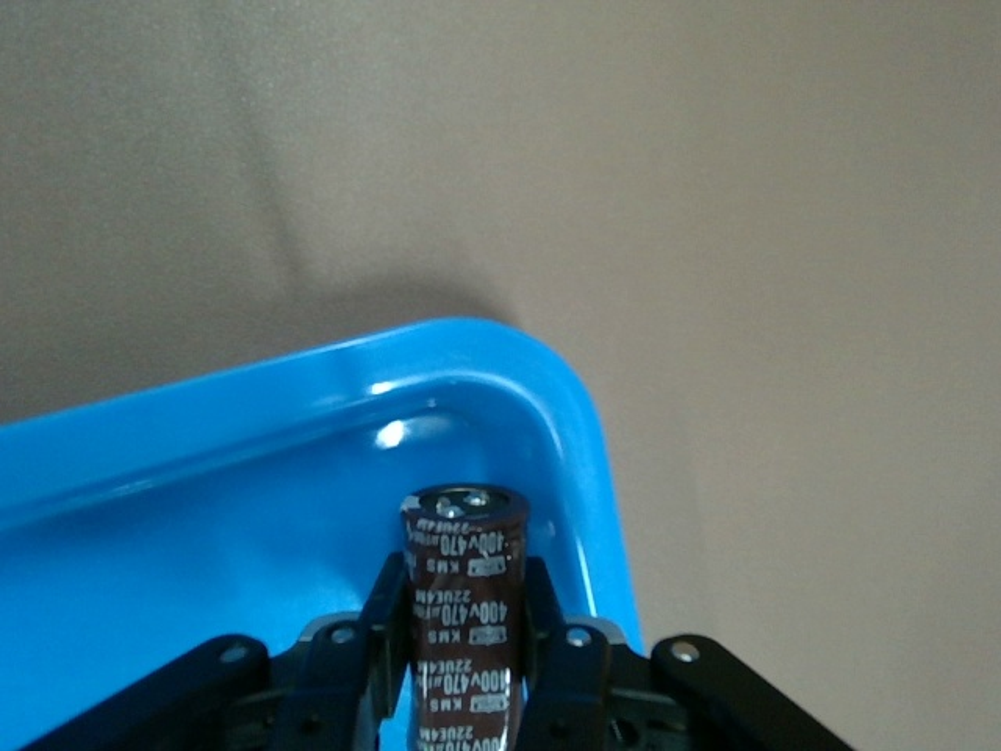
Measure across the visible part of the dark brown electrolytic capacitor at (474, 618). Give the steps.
True size ≈ 2.4 cm
Opposite edges: (413, 618), (523, 618)
Apparent size = 523 - 413 = 110 px
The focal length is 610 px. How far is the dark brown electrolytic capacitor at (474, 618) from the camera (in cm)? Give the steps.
Depth = focal length · true size / apparent size = 610 · 2.4 / 110 = 13.3 cm
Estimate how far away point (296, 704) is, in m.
0.090
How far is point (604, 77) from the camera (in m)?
0.164
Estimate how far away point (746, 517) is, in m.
0.201
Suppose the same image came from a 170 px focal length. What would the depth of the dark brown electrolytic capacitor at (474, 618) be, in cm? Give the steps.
Depth = focal length · true size / apparent size = 170 · 2.4 / 110 = 3.7 cm
